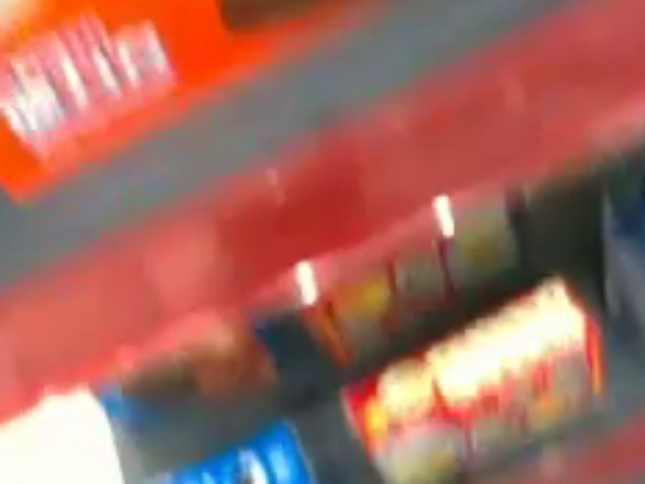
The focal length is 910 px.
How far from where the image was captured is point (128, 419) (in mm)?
667

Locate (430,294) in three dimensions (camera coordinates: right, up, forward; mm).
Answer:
(70, -34, 621)

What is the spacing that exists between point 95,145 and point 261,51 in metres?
0.055

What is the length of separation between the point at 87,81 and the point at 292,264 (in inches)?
3.08

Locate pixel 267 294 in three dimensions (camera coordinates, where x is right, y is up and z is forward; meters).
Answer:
(-0.017, -0.015, 0.272)

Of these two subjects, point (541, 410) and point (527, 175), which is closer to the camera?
point (527, 175)

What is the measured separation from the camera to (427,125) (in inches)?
10.03

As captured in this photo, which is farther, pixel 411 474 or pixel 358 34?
pixel 411 474

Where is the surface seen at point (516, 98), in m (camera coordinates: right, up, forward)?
(0.053, 0.040, 0.259)

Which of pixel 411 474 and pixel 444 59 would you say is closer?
pixel 444 59

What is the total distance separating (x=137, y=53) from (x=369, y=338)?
0.412 metres

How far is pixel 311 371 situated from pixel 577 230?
8.05 inches

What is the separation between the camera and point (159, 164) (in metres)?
0.255

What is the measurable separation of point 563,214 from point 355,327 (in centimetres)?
16.6

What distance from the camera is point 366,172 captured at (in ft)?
0.846

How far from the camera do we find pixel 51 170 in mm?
261

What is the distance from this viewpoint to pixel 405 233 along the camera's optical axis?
0.899 feet

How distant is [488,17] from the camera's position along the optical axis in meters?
0.252

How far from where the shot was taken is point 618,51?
25.9 cm

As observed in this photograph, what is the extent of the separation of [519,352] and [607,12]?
0.314 meters

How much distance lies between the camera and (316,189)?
256 mm
